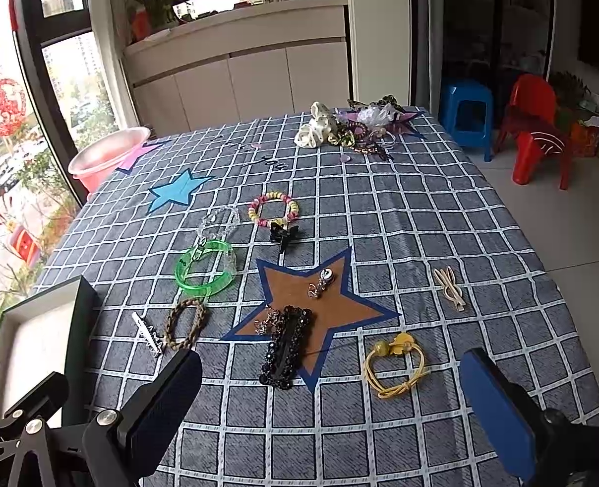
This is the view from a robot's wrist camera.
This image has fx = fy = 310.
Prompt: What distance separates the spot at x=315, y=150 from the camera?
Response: The camera is 52.8 cm from the spot at x=315, y=150.

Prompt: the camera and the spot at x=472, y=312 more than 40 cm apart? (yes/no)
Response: no

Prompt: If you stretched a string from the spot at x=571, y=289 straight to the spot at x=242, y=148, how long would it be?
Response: Estimated: 121.5 cm.

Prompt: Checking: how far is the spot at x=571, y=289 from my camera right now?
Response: It's 80.4 cm away.

